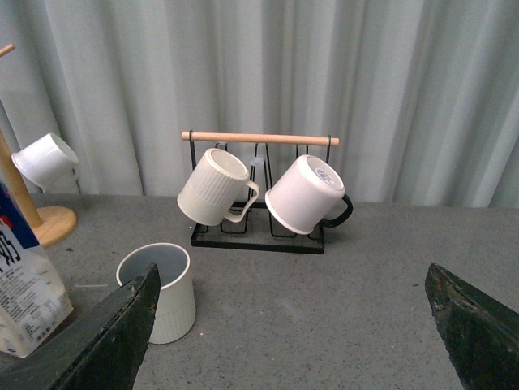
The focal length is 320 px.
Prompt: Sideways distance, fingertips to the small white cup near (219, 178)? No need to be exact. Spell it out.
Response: Seven centimetres to the left

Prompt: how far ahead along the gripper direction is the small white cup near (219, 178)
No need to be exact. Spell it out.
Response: Thirty-four centimetres

